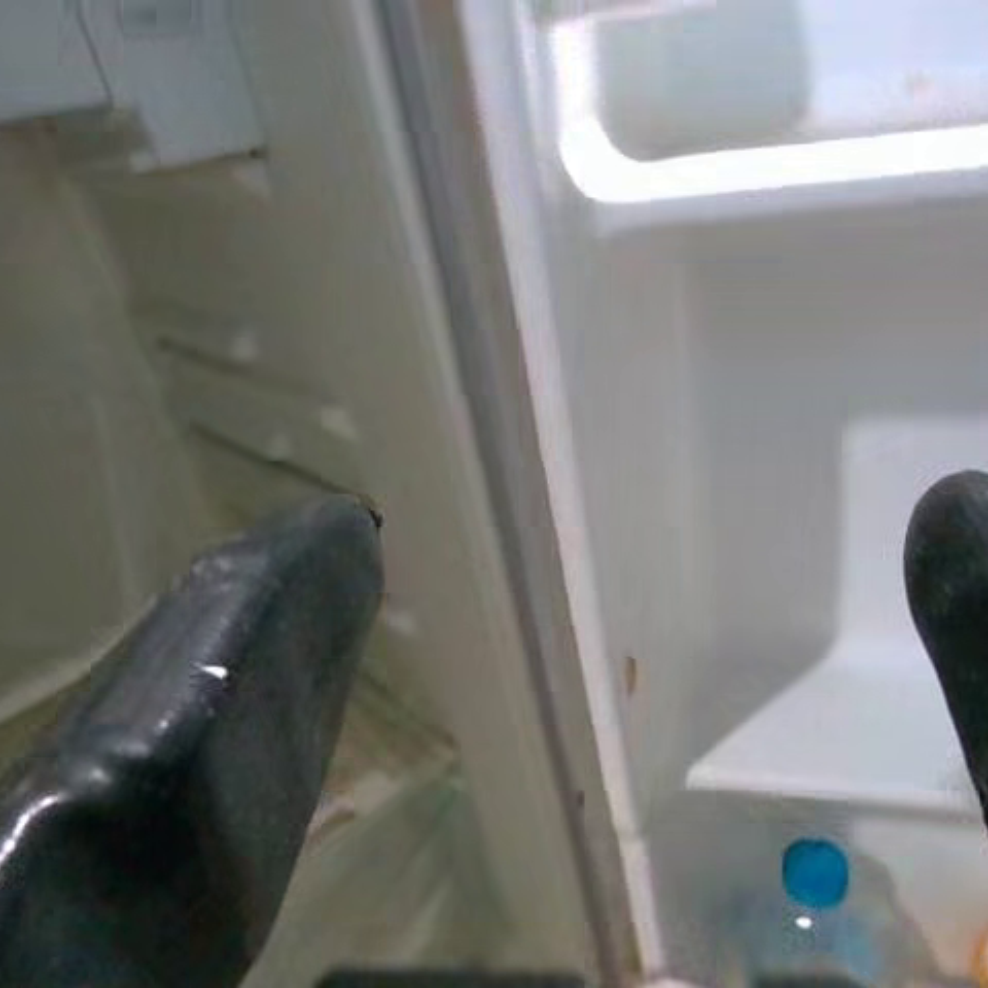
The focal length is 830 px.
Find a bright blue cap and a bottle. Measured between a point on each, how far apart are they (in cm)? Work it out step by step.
Bright blue cap: at (816, 869), depth ~ 36.3 cm
Bottle: at (828, 927), depth ~ 40.0 cm
Offset across the image ~ 4.8 cm
Depth offset = 40.0 - 36.3 = 3.7 cm
Total distance = sqrt(offset across the image**2 + depth offset**2) = sqrt(4.8**2 + 3.7**2) = 6.1 cm
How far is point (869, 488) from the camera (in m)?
0.31
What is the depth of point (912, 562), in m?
0.10
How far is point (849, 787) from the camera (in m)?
0.32
